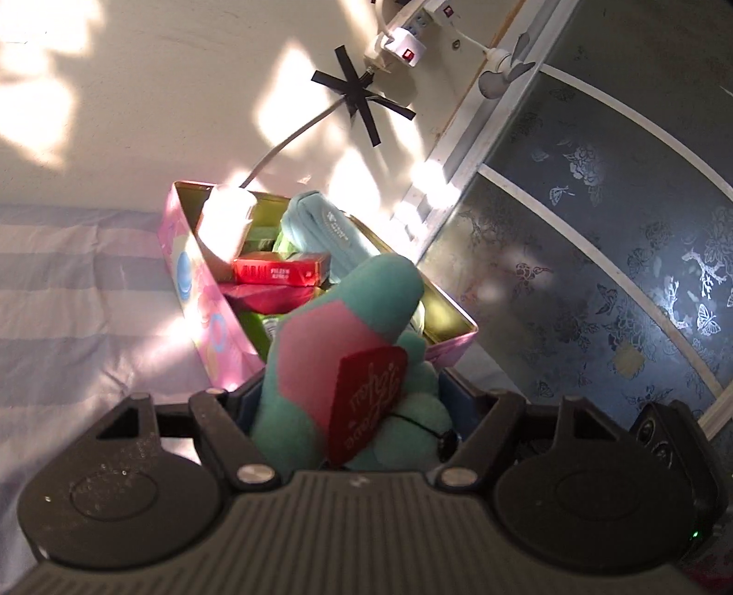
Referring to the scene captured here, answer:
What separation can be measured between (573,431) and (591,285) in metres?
0.57

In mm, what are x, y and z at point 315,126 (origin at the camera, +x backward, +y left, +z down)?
(-480, 77, -262)

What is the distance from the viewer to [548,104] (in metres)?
0.54

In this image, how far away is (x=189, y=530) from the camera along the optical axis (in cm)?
4.2

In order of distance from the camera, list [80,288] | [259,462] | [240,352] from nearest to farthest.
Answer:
[259,462]
[240,352]
[80,288]

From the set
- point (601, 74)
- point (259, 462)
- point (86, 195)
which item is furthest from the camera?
point (601, 74)

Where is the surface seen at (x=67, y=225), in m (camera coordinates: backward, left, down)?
(-0.278, 0.341, -0.082)

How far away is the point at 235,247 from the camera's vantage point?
303 mm

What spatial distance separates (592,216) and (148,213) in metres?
0.71

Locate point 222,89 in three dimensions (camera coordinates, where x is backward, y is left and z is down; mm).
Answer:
(-355, 181, -265)

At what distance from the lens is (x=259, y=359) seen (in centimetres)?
19.8

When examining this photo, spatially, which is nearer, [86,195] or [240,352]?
[240,352]

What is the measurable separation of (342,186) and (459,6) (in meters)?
0.42

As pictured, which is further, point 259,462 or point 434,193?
point 434,193

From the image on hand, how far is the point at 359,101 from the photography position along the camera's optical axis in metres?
0.48

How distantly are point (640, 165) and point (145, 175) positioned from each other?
30.83 inches

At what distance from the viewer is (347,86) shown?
0.45 m

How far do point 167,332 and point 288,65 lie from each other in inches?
14.60

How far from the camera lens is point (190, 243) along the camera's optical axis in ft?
0.88

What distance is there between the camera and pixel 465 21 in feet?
1.54

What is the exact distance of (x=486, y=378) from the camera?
0.46 m

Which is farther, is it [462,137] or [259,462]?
[462,137]

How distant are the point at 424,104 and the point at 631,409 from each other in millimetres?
681
